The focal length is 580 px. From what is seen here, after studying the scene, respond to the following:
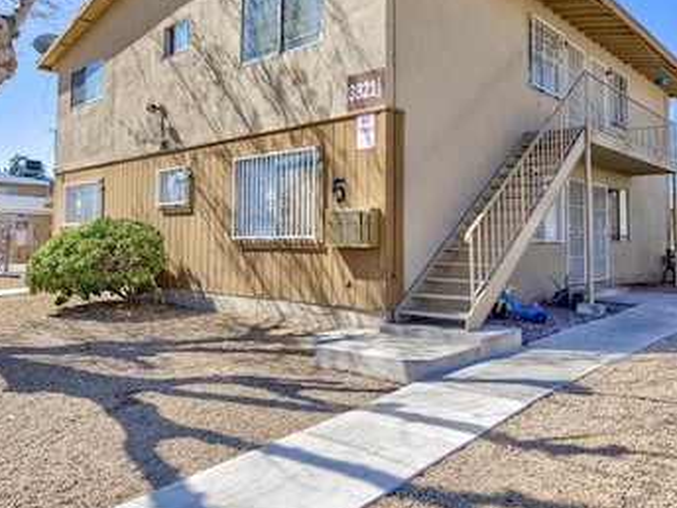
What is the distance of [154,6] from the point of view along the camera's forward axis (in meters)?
11.6

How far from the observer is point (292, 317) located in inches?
344

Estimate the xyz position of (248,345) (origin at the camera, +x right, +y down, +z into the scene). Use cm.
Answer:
(-109, 111, 736)

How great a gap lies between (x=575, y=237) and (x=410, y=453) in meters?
8.93

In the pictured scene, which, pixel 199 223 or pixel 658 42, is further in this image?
pixel 658 42

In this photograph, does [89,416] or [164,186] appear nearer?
[89,416]

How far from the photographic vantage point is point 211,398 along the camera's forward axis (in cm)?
519

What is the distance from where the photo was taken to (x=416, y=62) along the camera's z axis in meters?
7.90

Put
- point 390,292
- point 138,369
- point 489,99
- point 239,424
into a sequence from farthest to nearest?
point 489,99, point 390,292, point 138,369, point 239,424

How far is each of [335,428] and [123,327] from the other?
16.9 ft

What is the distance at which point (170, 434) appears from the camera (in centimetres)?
438

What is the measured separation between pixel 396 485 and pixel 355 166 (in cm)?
505

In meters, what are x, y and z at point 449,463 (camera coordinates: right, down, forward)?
(0.71, 1.31, 3.74)

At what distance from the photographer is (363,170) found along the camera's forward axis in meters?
7.72

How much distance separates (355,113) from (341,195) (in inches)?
44.6

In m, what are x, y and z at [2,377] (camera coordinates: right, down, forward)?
(-3.26, 1.18, 5.94)

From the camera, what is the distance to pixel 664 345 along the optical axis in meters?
6.89

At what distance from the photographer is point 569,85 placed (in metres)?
12.0

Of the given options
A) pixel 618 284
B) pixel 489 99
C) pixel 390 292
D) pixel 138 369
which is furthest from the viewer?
pixel 618 284

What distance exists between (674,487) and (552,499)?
0.71 meters

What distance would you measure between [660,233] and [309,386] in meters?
13.9

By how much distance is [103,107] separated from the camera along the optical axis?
43.2 ft
